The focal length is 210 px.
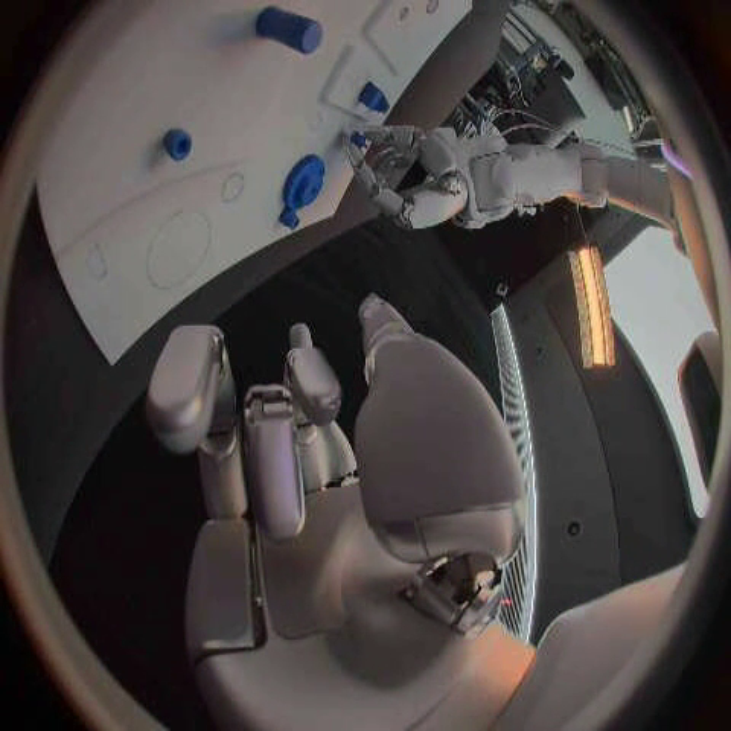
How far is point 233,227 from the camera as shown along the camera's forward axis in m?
0.165

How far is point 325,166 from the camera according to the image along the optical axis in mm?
221

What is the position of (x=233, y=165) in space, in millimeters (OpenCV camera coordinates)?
(-99, -127, 115)

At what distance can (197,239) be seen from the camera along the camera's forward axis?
0.132 meters

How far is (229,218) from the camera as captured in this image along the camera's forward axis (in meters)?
0.152

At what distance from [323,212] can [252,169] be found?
0.204 m

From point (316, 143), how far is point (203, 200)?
13.4 cm

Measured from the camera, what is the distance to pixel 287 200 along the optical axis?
0.199 meters

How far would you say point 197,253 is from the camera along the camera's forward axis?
0.467 ft

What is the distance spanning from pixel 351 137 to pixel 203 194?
18.1 centimetres

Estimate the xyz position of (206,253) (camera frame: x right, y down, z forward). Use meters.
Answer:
(-0.146, -0.085, 0.153)

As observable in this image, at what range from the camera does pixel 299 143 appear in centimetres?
15.5

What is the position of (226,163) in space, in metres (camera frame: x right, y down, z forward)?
(-0.101, -0.122, 0.107)

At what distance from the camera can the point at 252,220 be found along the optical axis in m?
0.183

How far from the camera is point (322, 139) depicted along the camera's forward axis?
174 millimetres
